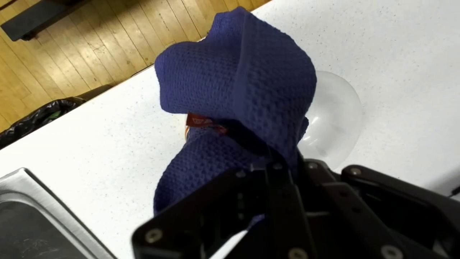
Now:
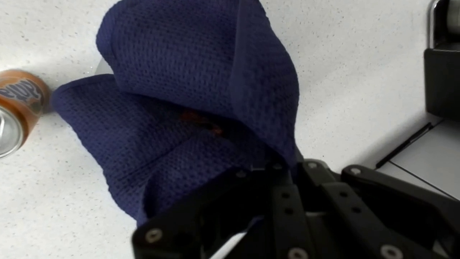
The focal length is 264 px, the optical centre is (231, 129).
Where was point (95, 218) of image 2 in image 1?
hidden
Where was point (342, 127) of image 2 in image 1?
[413, 159]
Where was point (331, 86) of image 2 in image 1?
[402, 124]
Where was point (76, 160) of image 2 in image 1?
hidden
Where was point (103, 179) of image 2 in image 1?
hidden
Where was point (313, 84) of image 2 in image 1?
[387, 122]
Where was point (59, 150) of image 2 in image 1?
hidden
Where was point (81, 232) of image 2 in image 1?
hidden
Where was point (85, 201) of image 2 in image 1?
hidden
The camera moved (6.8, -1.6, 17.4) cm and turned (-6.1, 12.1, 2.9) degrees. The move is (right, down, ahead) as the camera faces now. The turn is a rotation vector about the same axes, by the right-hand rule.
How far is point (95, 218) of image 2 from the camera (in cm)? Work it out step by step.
In image 1: hidden, so can't triangulate
Estimated depth ~ 40.1 cm
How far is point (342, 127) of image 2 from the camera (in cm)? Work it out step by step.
In image 1: (413, 159)
Lens distortion: small
Corrected for the turn = (413, 159) rotated by (6.1, -12.1, -2.9) degrees = (340, 122)
Shift in y = 122 - 127 = -5 px, too small to triangulate
Estimated depth ~ 53.0 cm
